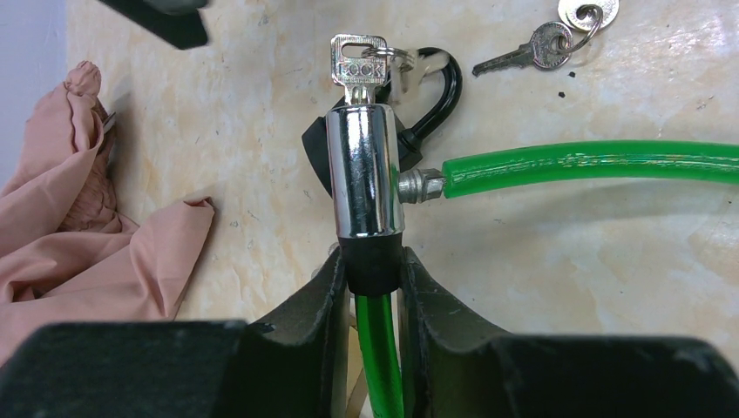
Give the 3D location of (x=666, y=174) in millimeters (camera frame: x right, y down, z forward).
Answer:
(90, -11, 115)

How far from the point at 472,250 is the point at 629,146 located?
82 mm

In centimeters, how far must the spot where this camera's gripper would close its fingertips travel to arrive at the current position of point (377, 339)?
4.0

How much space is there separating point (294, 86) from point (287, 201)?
0.078 meters

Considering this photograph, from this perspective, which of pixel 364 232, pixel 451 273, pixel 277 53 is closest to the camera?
pixel 364 232

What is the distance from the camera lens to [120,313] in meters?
0.287

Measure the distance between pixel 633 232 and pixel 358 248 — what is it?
0.108 metres

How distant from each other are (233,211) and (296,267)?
81 mm

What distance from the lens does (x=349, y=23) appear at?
9.00 inches

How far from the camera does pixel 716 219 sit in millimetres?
129

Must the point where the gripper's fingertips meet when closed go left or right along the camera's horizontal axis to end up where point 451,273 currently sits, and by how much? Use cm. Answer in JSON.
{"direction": "right", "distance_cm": 3.7}

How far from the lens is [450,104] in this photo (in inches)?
6.88

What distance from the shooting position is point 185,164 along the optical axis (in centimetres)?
33.6

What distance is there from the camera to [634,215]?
143 millimetres

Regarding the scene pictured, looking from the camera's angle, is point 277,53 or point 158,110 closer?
point 277,53

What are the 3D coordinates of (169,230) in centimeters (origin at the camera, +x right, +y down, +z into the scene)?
(-15.6, 1.6, 28.4)

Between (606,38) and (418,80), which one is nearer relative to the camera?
(606,38)

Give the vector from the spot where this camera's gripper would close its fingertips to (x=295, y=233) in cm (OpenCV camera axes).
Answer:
(-5.3, -0.3, 10.1)

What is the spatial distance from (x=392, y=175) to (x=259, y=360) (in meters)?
0.078

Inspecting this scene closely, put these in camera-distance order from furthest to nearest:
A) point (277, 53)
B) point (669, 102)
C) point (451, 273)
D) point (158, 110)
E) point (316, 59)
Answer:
point (158, 110), point (277, 53), point (316, 59), point (451, 273), point (669, 102)

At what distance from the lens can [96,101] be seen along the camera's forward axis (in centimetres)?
36.7

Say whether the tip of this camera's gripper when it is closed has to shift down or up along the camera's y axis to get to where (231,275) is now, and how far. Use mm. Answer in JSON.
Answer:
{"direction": "down", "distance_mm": 32}

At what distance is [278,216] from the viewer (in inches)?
10.26

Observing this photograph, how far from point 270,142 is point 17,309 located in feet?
0.701

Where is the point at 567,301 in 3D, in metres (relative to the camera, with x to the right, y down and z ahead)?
(0.080, 0.039, 0.156)

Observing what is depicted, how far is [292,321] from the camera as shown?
0.078m

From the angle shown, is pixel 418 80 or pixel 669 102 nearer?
pixel 669 102
